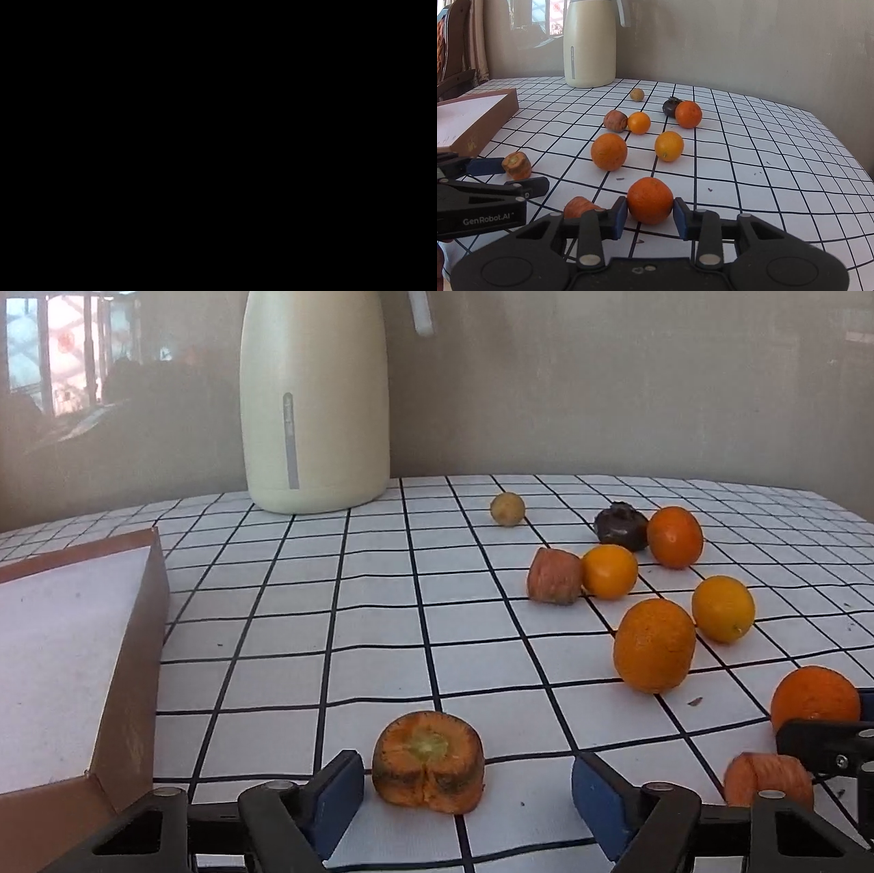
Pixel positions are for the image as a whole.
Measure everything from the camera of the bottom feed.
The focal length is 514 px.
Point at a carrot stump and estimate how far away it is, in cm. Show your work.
Location: (430, 763)
Opposite edges: (374, 753), (484, 770)
Apparent size = sqrt((484 - 374)^2 + (770 - 753)^2) = 111 px
Physical size ≈ 3.5 cm
Distance from the camera = focal length * physical size / apparent size = 514 * 3.5 / 111 = 16.2 cm
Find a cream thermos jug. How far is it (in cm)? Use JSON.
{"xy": [316, 365], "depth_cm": 35.4}
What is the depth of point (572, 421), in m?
0.548
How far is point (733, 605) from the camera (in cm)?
24.1
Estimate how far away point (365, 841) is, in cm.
15.1
